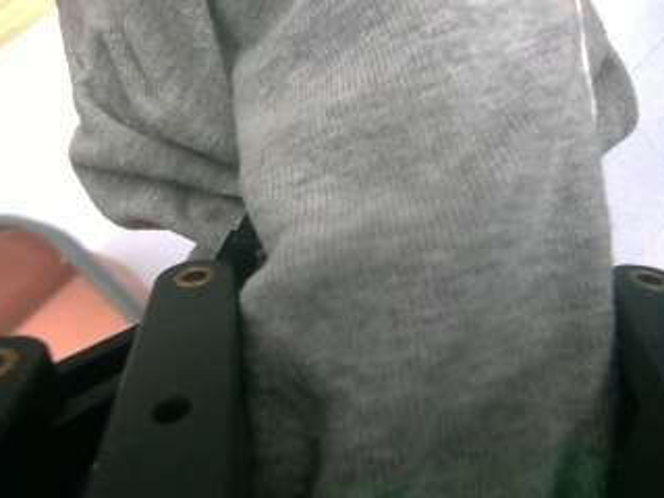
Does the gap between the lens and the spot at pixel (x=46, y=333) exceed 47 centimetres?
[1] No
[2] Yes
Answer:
[1] No
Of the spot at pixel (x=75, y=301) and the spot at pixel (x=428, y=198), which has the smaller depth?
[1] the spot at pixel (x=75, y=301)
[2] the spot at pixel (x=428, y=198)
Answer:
[2] the spot at pixel (x=428, y=198)
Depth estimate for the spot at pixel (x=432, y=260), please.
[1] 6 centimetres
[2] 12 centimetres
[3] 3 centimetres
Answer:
[1] 6 centimetres
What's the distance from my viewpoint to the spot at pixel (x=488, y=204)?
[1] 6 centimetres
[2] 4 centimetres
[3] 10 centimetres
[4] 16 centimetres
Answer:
[1] 6 centimetres
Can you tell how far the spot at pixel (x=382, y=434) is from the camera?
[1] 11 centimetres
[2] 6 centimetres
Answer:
[2] 6 centimetres
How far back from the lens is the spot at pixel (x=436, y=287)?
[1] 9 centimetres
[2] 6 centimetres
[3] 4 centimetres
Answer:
[2] 6 centimetres
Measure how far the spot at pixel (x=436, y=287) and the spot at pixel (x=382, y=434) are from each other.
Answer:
2 centimetres
